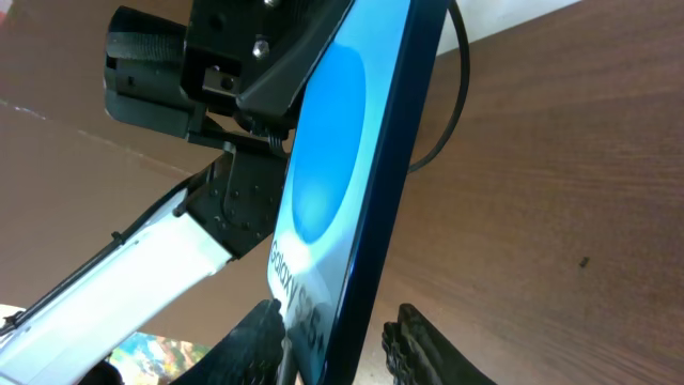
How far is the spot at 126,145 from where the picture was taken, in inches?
30.3

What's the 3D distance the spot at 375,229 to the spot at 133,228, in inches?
10.1

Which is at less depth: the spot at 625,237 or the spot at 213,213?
spot at 213,213

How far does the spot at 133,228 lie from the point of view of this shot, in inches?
10.3

